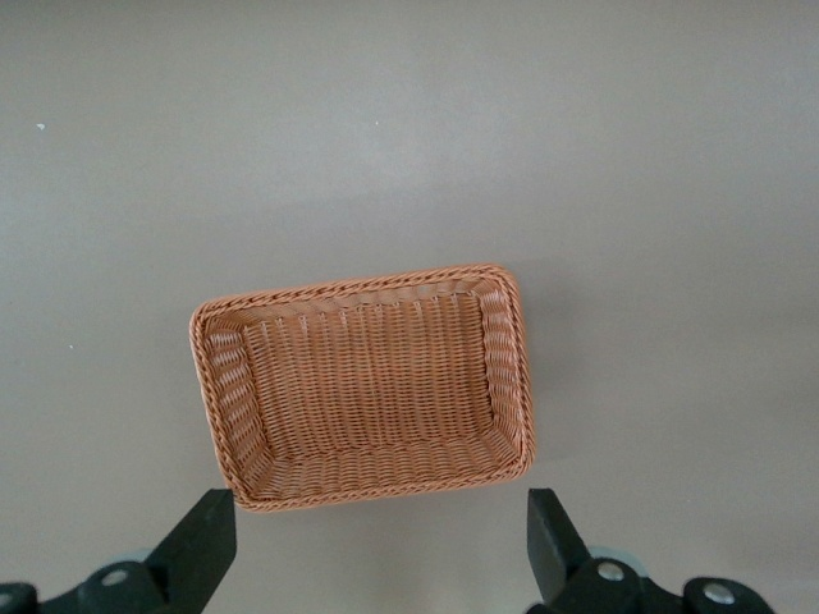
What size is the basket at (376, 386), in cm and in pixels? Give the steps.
True size ≈ 34.1 cm
Edges: (206, 408), (527, 368)
Apparent size = √((527 − 206)² + (408 − 368)²) = 323 px
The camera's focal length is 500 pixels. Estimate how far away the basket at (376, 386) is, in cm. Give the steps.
Depth = focal length × true size / apparent size = 500 × 34.1 / 323 = 52.8 cm
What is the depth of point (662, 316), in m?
0.577
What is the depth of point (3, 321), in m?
0.564
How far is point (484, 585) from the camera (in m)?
0.630
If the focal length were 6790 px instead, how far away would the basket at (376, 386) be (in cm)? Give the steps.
Depth = focal length × true size / apparent size = 6790 × 34.1 / 323 = 716.8 cm
